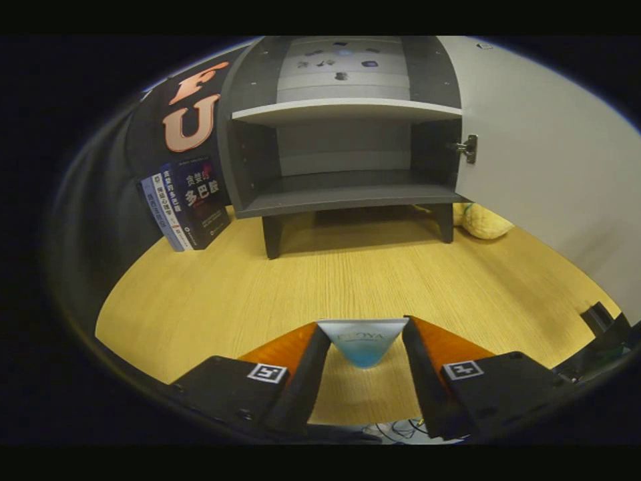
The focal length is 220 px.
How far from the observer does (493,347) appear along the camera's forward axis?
0.172 metres

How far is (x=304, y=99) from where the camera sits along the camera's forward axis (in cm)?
48.8

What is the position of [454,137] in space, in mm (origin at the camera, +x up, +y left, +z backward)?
(248, -255, -334)

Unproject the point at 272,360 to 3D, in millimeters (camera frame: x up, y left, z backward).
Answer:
(-66, 27, -91)

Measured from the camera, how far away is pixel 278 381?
68 mm

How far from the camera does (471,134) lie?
265 mm

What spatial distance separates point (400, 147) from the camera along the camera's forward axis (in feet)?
1.959

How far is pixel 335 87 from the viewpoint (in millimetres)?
462

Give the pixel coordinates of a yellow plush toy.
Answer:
(484,222)

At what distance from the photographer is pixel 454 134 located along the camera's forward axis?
331mm

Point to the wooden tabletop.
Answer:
[347,280]

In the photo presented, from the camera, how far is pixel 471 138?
26.7cm

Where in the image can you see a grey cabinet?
[347,194]
